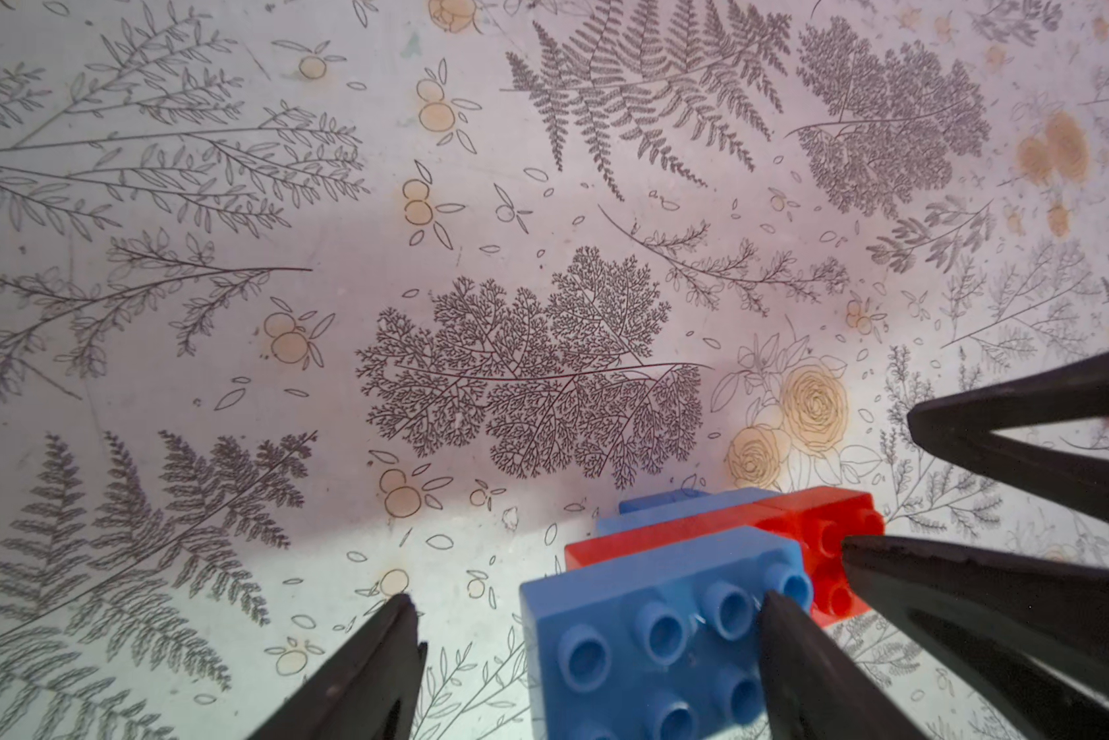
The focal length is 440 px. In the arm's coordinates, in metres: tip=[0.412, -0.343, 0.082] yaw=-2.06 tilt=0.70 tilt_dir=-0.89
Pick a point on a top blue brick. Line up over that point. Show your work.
Top blue brick: pixel (662, 632)
Spot straight below the gripper: (595, 610)
Error right in the image ≈ 0.008 m
Error up in the image ≈ 0.001 m
Image right, in the arm's axes = (cos(yaw), sin(yaw)) = (cos(-2.06), sin(-2.06)) = (-0.470, -0.883)
Image up, in the arm's axes = (-sin(yaw), cos(yaw)) = (0.883, -0.470)
Move = error right · image right + error up · image up = 0.008 · (-0.470, -0.883) + 0.001 · (0.883, -0.470) = (-0.003, -0.008) m
New position = tip + move = (0.412, -0.343) + (-0.003, -0.008) = (0.409, -0.351) m
Distance to move = √((-0.003)² + (-0.008)²) = 0.009 m
Lined up already (within 0.02 m)? 0.009 < 0.02, so yes
